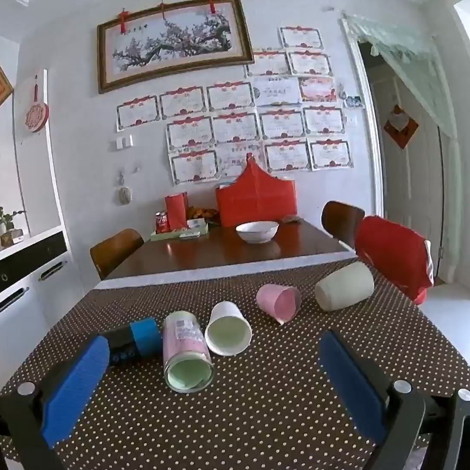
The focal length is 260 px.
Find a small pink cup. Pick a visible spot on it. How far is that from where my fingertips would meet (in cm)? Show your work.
Where the fingertips would meet: at (215, 330), depth ≈ 12.9 cm
Small pink cup: at (276, 300), depth ≈ 45.9 cm
Ahead = object depth − fingertip depth = 45.9 − 12.9 = 33.0 cm
Right of the fingertips ≈ 11.3 cm
Down from the fingertips ≈ 3.9 cm
Distance = √(ahead² + right² + down²) = √(33.0² + 11.3² + 3.9²) = 35.1 cm
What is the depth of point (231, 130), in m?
1.397
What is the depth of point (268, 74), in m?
1.264
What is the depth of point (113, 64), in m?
1.258
